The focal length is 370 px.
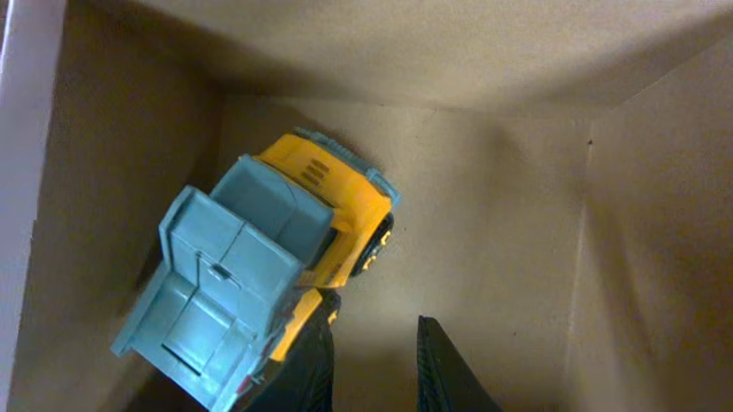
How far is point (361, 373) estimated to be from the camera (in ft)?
0.581

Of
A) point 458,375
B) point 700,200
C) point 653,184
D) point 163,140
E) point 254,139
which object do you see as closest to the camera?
point 458,375

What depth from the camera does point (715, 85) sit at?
100 mm

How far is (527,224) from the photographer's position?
0.170 m

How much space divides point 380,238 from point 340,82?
2.79 inches

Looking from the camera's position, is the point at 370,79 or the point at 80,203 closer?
the point at 80,203

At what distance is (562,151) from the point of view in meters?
0.170

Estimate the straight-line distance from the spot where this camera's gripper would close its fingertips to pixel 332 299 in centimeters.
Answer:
5.6

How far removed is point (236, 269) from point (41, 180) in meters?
0.059

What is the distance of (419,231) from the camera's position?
0.583 ft

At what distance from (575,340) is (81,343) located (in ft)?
0.628

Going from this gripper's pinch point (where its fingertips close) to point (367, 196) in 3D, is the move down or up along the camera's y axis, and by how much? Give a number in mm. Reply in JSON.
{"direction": "up", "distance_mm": 38}

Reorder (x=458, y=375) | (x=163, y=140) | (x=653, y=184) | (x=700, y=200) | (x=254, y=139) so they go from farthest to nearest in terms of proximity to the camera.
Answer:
(x=254, y=139)
(x=163, y=140)
(x=653, y=184)
(x=700, y=200)
(x=458, y=375)

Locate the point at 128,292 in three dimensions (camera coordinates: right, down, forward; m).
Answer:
(-0.091, 0.034, 0.143)

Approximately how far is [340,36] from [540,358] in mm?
158

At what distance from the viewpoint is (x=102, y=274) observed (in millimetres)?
128

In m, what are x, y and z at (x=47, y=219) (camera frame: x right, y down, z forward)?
(-0.091, 0.004, 0.106)

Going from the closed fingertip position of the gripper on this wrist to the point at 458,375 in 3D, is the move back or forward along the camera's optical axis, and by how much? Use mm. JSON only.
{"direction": "back", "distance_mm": 29}

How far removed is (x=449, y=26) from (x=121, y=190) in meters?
0.124

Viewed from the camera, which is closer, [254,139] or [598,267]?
[598,267]

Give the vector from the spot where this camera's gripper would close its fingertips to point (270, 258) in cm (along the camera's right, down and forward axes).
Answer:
(-2.7, -1.9, 1.6)

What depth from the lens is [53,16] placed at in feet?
0.338

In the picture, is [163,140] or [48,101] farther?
[163,140]

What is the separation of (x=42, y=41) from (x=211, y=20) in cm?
4.6

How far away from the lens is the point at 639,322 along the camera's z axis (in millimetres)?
122

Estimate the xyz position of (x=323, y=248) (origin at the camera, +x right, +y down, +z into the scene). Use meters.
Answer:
(-0.014, 0.015, 0.127)

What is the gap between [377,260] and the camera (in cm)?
18.0
